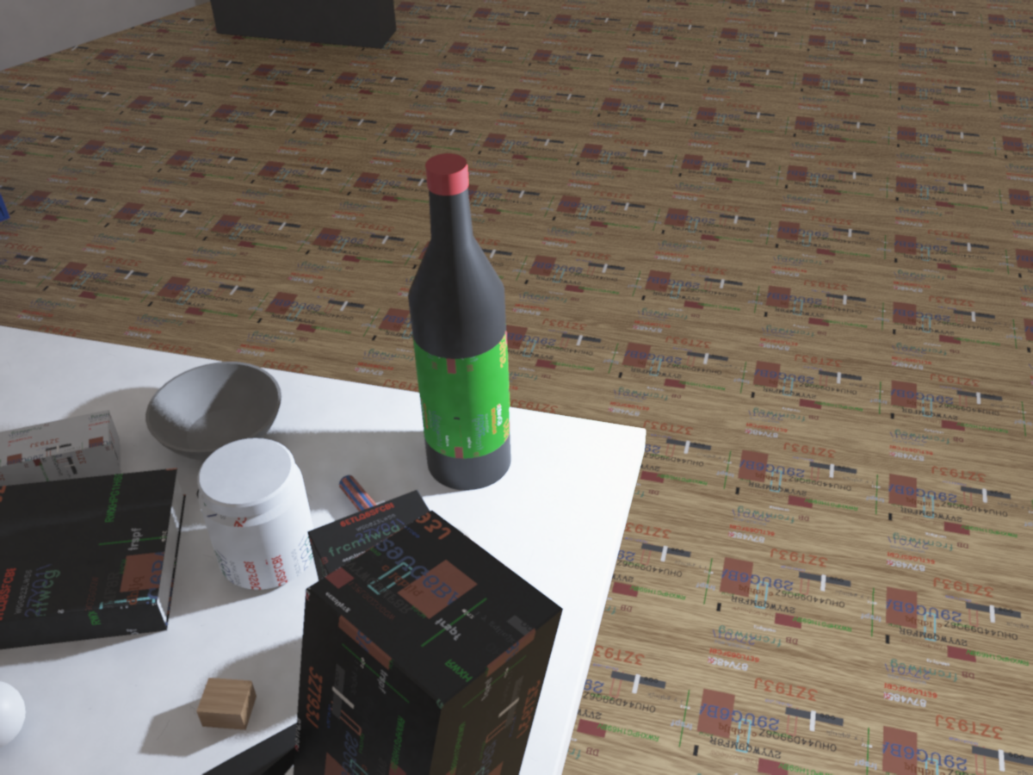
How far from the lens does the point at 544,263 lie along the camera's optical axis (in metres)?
2.389

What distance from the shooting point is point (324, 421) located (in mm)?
1039

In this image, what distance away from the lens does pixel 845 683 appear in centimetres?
159.3

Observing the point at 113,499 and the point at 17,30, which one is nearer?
the point at 113,499

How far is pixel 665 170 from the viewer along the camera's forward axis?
8.736 ft

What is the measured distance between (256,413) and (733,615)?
0.924 m

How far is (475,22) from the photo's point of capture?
10.929 ft

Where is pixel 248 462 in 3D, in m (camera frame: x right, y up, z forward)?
(-0.207, -0.058, 0.858)

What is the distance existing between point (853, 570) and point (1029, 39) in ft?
6.905

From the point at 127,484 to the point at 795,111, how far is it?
7.657 ft

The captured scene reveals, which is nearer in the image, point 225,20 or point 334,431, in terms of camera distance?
point 334,431

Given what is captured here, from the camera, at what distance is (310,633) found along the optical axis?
0.400 metres

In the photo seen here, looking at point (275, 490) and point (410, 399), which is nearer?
point (275, 490)

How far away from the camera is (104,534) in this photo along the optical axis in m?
0.896

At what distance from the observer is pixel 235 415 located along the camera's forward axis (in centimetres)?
104.3

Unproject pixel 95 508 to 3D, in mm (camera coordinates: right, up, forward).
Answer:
(-348, -100, 918)

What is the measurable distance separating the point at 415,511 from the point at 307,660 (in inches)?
9.88
